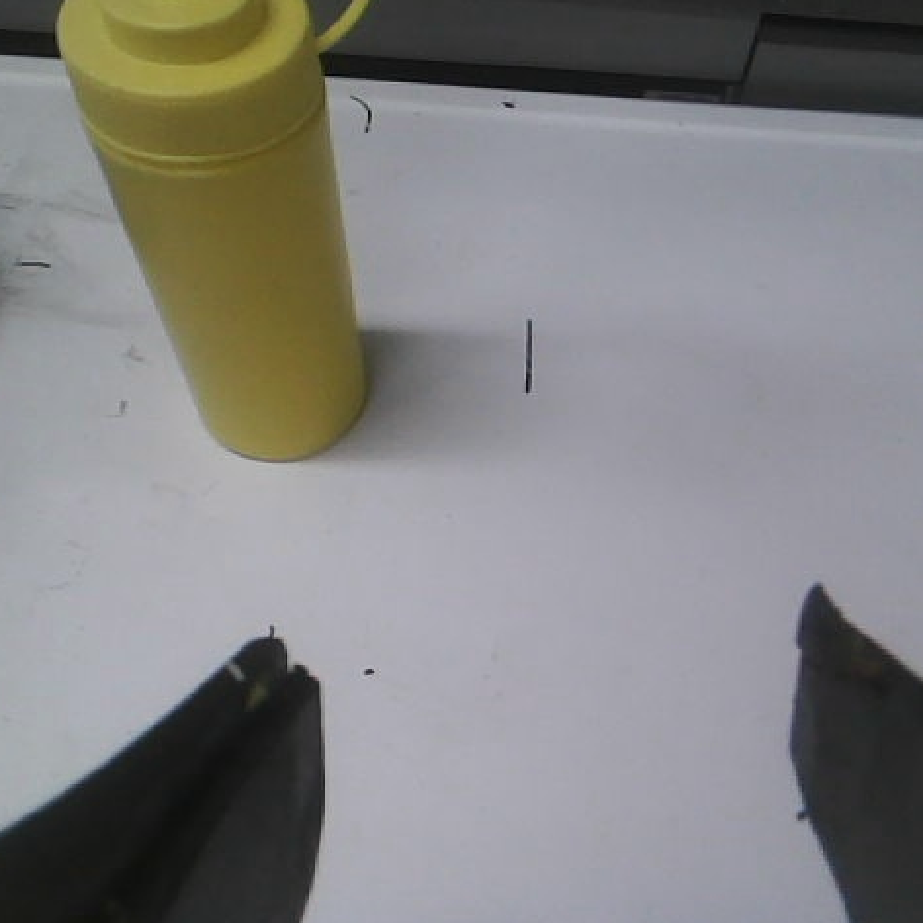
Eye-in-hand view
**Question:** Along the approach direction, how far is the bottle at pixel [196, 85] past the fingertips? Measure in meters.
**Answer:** Approx. 0.14 meters.

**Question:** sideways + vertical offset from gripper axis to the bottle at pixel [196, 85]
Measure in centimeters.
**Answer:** The alignment correction needed for the bottle at pixel [196, 85] in the gripper's frame is 8 centimeters to the left and 7 centimeters up.

